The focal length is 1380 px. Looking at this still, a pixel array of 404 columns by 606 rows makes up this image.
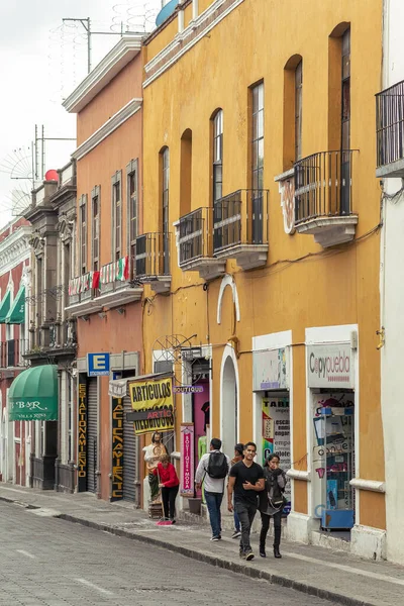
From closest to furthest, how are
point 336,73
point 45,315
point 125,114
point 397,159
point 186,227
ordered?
point 397,159 → point 336,73 → point 186,227 → point 125,114 → point 45,315

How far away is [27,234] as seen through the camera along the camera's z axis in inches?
1831

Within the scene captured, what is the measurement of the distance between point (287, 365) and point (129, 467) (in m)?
12.0

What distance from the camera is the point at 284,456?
22125 mm

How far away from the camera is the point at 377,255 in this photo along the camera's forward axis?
17500 millimetres

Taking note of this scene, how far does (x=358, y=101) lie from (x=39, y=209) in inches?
987

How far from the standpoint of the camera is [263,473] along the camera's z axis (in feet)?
60.9

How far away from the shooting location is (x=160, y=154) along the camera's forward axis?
29.1m

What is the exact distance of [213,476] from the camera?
831 inches

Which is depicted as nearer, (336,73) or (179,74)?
(336,73)

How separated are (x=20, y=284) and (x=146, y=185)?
19831mm

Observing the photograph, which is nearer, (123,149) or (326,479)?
(326,479)

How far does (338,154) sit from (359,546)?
17.1 ft

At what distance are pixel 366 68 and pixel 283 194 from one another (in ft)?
11.2

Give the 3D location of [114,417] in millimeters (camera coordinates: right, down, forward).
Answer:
(-2103, 2759, 33219)

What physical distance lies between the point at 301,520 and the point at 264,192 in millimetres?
5251

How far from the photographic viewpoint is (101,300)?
108ft

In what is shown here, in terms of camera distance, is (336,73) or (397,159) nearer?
(397,159)

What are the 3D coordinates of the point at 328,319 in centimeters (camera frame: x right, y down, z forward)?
(177, 23, 1922)

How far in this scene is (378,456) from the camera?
57.4 ft

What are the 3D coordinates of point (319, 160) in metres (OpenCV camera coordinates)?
(1.59, -1.93, 18.64)

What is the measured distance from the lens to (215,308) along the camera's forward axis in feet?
82.3

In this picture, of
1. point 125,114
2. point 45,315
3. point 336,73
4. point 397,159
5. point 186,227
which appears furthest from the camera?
point 45,315
